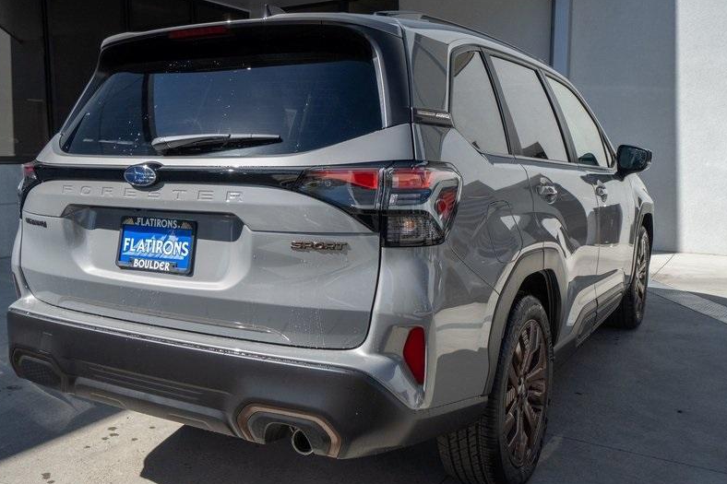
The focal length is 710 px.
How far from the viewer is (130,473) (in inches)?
121

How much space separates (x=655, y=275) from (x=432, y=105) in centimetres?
664

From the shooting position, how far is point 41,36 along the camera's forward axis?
9.22 metres

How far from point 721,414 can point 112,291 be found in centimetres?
324

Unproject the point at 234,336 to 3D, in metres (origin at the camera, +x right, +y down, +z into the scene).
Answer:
(-0.42, 0.31, 2.32)

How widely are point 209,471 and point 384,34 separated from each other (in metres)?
1.99

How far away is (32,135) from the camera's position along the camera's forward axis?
30.1ft

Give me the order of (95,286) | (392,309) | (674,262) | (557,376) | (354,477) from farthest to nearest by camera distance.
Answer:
(674,262) > (557,376) > (354,477) > (95,286) > (392,309)

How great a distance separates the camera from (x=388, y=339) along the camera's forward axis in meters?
2.14

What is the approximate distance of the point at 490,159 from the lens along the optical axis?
8.84 ft

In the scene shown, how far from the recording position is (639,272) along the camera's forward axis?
5570 millimetres

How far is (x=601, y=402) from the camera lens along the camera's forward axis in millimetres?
4055

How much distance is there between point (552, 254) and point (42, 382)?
213cm

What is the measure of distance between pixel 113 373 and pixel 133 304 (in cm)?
25

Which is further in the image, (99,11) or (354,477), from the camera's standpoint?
(99,11)

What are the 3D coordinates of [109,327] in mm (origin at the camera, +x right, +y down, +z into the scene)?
(-900, 304, 2498)

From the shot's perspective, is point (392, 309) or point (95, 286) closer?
point (392, 309)

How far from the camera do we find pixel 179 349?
7.65 ft

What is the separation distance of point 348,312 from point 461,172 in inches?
25.4

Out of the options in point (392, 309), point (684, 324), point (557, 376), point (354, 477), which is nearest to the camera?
point (392, 309)

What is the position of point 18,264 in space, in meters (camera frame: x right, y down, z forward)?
(-1.38, 0.09, 2.83)

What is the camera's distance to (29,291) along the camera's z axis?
2.81 meters

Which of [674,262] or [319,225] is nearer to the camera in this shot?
[319,225]
